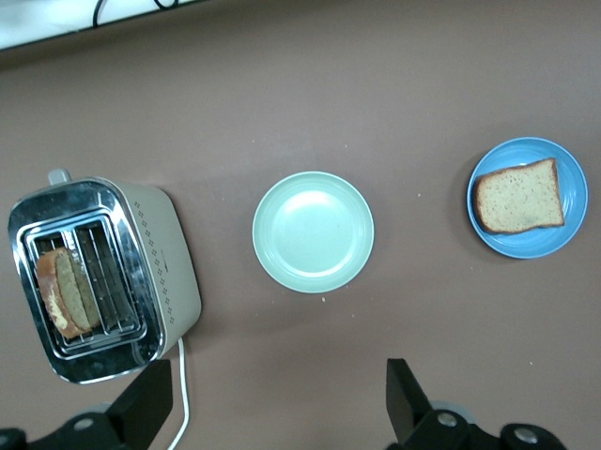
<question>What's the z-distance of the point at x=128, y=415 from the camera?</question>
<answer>114 mm</answer>
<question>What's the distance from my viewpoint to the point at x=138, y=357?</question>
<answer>447 mm</answer>
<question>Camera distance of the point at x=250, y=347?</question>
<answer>628 mm</answer>
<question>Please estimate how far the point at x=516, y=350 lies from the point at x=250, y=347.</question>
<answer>463 mm</answer>
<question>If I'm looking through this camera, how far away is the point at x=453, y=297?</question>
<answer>623 mm</answer>
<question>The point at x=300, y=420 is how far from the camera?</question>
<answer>635 mm</answer>
